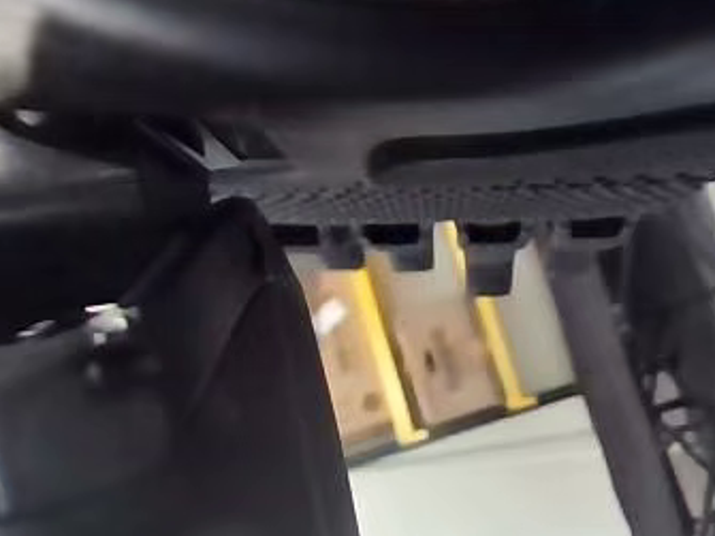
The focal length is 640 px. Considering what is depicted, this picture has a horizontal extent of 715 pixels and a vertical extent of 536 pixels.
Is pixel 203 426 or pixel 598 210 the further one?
pixel 598 210

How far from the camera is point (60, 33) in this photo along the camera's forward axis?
0.176 feet

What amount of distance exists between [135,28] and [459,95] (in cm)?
2.7

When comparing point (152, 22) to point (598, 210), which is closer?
point (152, 22)

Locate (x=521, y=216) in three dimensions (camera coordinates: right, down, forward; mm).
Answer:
(24, -7, 93)

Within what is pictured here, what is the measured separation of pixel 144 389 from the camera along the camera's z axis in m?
0.051

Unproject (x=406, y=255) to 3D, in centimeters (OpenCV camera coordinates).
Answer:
(0.9, -0.2, 11.9)

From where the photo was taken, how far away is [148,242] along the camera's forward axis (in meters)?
0.061

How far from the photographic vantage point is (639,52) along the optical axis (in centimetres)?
5.5

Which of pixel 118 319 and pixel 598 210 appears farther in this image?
pixel 598 210

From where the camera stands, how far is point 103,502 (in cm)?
5.0

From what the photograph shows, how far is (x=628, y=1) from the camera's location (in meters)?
0.053

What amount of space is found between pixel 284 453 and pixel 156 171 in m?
0.030

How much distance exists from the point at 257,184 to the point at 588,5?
0.136 ft

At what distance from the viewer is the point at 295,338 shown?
0.071 metres

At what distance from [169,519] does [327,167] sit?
40 mm

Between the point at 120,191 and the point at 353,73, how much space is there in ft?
0.077

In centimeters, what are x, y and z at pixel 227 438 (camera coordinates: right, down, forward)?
(-1.2, 1.6, 5.8)

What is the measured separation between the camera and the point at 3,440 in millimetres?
46

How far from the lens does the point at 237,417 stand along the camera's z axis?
5.9 centimetres
